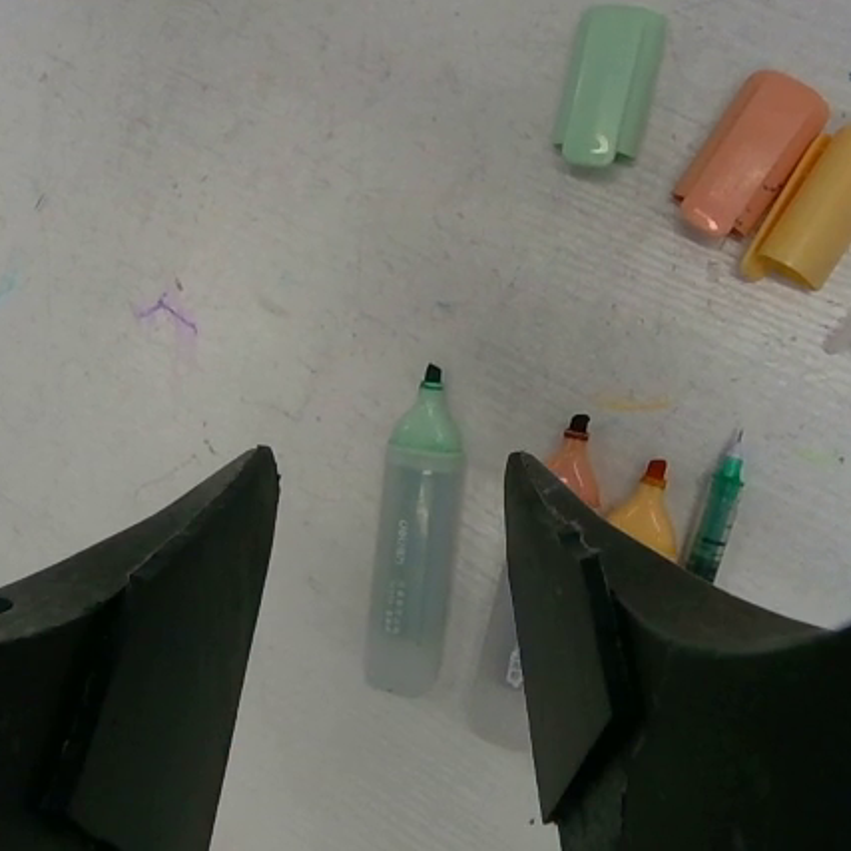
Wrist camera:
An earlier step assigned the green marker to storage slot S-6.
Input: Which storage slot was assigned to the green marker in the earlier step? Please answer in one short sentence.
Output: The green marker was assigned to storage slot S-6.
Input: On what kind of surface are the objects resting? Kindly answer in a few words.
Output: A pale, scuffed flat surface
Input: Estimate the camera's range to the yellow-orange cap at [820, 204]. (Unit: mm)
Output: 193 millimetres.
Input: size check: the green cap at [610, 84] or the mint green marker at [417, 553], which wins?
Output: The mint green marker.
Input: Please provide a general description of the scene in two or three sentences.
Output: Several uncapped markers and a slim green pen lie on a pale surface, seen between two dark gripper fingers. Green, salmon-orange and yellow caps lie apart from the markers near the upper right. The right finger partly hides some of the markers.
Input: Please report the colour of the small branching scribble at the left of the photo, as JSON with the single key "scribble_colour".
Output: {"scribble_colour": "purple"}
